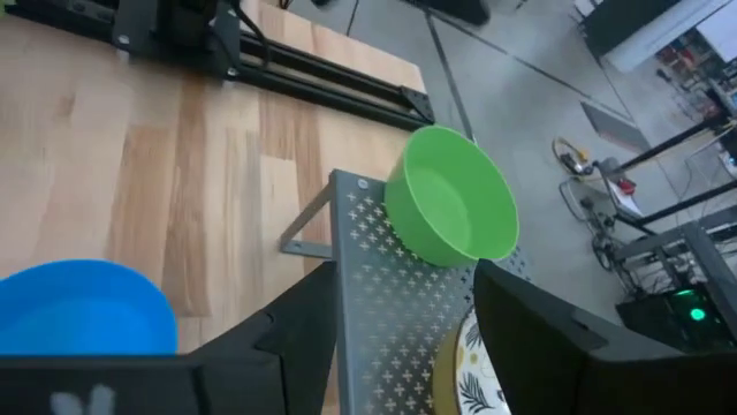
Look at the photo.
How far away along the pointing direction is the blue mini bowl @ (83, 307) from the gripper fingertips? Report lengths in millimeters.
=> 136 mm
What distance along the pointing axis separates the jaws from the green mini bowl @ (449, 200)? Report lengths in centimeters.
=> 21.7 cm
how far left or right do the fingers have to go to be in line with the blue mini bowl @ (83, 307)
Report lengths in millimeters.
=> Left 225 mm
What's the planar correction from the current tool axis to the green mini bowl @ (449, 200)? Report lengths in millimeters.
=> Right 58 mm; down 52 mm
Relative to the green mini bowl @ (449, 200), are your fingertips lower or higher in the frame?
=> Lower
